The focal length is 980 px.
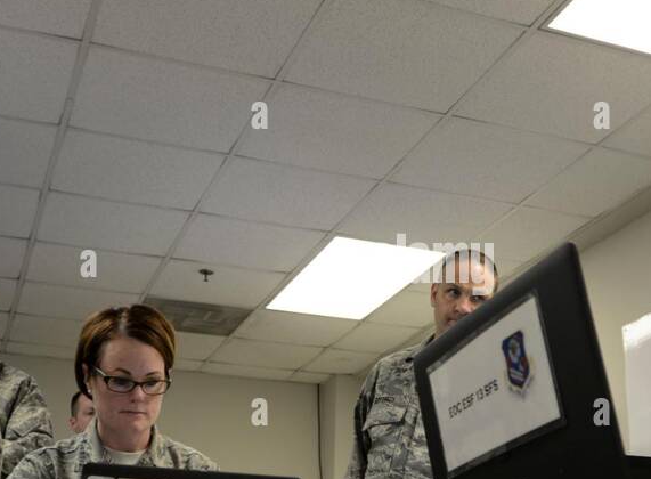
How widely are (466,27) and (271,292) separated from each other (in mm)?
2546

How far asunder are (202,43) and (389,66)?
1.92ft

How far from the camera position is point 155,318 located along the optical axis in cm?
215

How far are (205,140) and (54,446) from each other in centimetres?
186

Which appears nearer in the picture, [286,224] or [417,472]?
[417,472]

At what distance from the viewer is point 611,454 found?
70 centimetres

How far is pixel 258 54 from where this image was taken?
10.4 ft

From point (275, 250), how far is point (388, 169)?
1.00 m

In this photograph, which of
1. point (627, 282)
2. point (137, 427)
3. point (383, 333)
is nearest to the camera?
point (137, 427)

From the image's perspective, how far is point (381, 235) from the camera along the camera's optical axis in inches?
176

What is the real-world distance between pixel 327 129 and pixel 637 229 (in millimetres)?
1566

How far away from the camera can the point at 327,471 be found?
6.82 m

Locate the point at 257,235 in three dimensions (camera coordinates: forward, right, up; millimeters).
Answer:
(4517, -303, 13)

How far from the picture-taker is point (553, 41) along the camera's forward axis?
3.02 meters

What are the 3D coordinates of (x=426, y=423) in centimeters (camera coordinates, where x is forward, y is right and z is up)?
(99, 10, -19)

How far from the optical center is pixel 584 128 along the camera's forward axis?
351 cm

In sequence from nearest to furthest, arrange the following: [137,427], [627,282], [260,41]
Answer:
[137,427] < [260,41] < [627,282]

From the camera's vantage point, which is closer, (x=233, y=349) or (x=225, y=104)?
(x=225, y=104)

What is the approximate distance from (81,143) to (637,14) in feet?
6.75

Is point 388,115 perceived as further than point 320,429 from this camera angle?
No

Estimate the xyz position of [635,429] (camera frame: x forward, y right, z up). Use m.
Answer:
(3.99, 1.31, -0.80)

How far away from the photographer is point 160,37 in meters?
3.11

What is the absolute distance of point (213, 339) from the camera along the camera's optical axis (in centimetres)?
605
